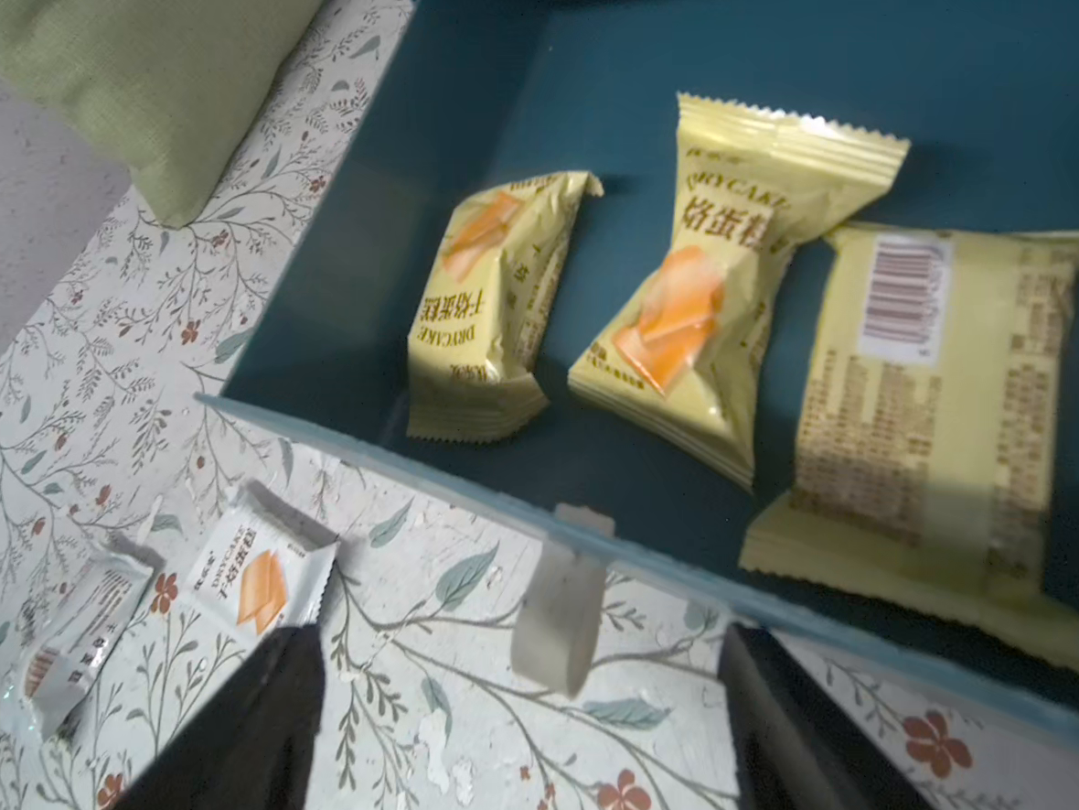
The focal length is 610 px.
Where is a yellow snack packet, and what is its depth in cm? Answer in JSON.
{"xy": [778, 173], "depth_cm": 14.9}
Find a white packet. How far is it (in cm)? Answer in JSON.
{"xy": [261, 573], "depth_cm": 27.5}
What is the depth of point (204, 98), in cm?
47.1
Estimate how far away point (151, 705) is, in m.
0.286
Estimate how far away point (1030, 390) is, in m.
0.113
